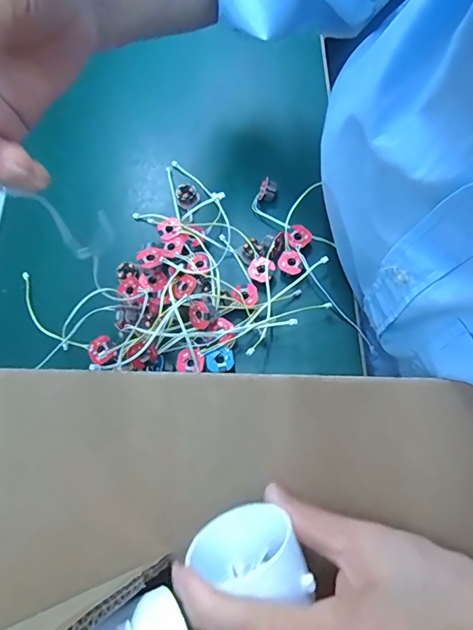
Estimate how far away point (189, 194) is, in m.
0.368
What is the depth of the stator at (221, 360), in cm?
31.7
